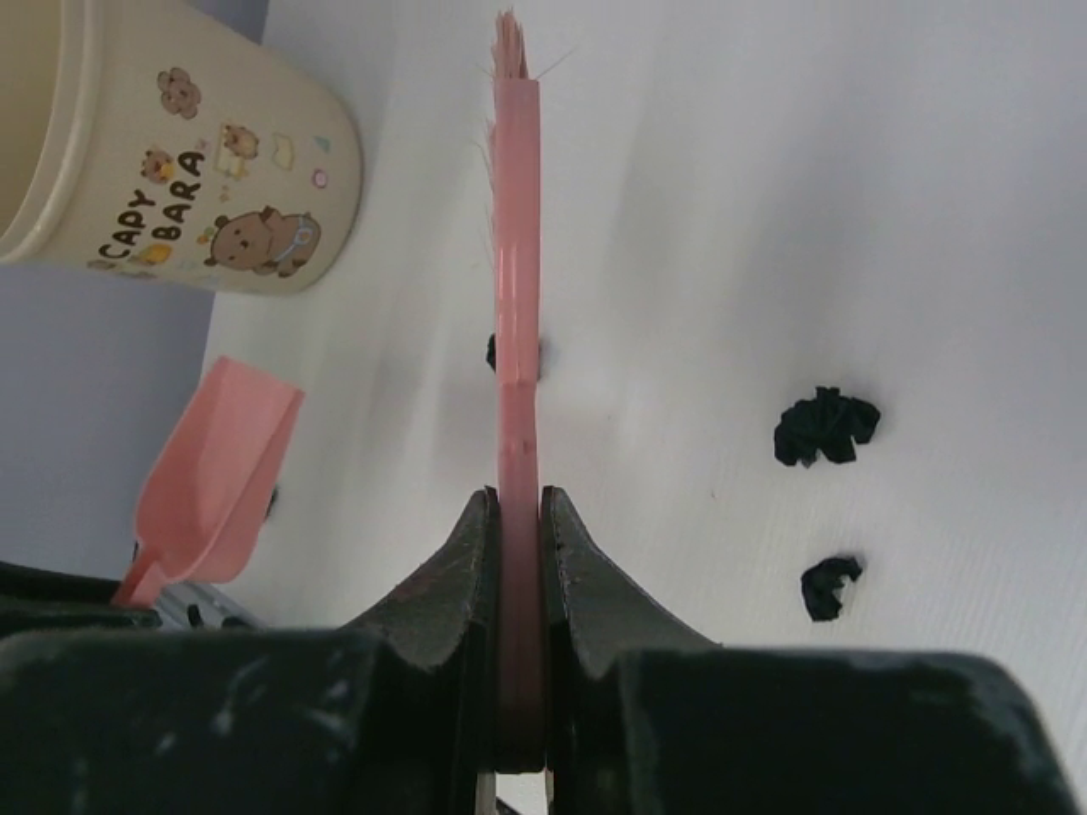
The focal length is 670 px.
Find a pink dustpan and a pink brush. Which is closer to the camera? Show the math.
Pink dustpan: at (201, 510), depth ≈ 40.3 cm
Pink brush: at (515, 134), depth ≈ 14.1 cm
Comparison: 14.1 < 40.3
Closer: pink brush
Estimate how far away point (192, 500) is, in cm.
40.9
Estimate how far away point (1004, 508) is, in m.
0.328
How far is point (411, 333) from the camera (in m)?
0.564
